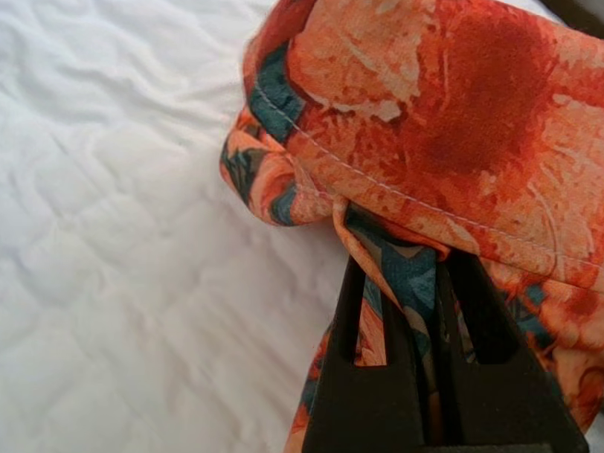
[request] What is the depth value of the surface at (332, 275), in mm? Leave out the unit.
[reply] 474
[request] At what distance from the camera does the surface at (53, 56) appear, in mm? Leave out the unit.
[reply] 521
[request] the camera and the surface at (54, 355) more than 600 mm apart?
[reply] no
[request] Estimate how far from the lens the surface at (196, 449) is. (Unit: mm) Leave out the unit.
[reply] 418
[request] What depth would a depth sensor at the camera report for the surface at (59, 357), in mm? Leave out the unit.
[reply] 441
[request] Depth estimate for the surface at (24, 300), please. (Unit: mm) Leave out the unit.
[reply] 451
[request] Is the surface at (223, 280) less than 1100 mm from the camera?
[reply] yes
